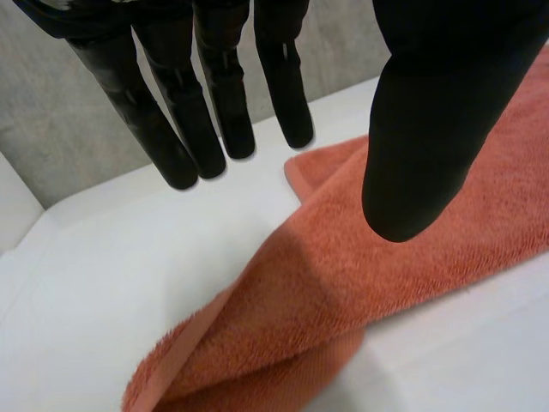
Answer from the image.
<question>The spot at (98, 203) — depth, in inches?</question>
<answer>The camera is 20.7in from the spot at (98, 203).</answer>
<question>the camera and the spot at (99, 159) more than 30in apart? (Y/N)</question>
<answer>N.</answer>
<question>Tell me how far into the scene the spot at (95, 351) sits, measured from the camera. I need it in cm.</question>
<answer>It's roughly 27.2cm from the lens.</answer>
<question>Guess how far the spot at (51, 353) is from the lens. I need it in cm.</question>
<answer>It's 28.1cm away.</answer>
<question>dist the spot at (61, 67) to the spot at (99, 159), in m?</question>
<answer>Approximately 0.157m.</answer>
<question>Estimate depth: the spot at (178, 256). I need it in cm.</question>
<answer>The spot at (178, 256) sits about 35.2cm away.</answer>
